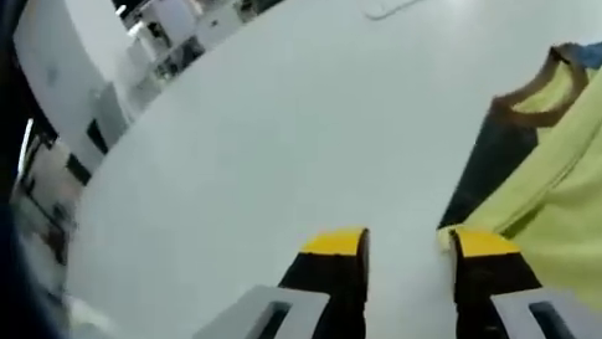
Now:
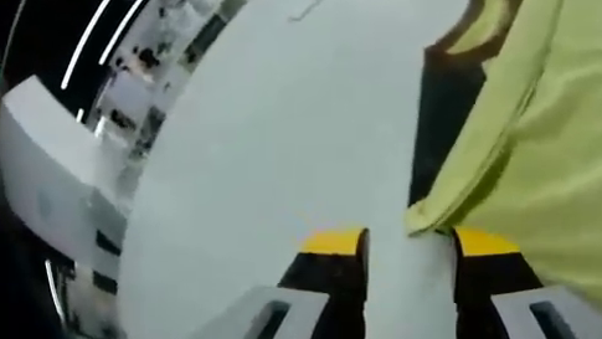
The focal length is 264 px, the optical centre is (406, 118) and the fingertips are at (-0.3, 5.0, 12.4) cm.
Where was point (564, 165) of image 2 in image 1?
[576, 235]
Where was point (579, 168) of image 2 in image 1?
[586, 241]
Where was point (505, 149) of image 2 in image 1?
[536, 207]
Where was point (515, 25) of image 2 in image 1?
[575, 105]
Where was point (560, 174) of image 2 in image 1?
[571, 241]
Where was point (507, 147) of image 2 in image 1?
[538, 205]
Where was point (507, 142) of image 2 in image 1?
[540, 201]
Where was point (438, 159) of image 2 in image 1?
[478, 196]
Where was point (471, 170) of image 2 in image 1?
[504, 214]
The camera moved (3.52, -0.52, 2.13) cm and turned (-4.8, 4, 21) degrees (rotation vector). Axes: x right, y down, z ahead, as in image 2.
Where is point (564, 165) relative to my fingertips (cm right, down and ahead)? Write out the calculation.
In image 1: (576, 235)
Lens distortion: too large to triangulate
Depth ≈ 13.8 cm
Right of the camera ≈ 9.6 cm
Down from the camera ≈ 2.9 cm
From the fingertips = (right, down, depth) - fingertips = (9.6, 2.9, 13.8) - (-0.3, 5.0, 12.4) = (9.9, -2.1, 1.4) cm
Between the fingers? no
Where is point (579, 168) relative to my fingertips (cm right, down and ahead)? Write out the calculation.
In image 1: (586, 241)
Lens distortion: too large to triangulate
Depth ≈ 13.3 cm
Right of the camera ≈ 10.5 cm
Down from the camera ≈ 3.0 cm
From the fingertips = (right, down, depth) - fingertips = (10.5, 3.0, 13.3) - (-0.3, 5.0, 12.4) = (10.8, -2.0, 0.9) cm
Between the fingers? no
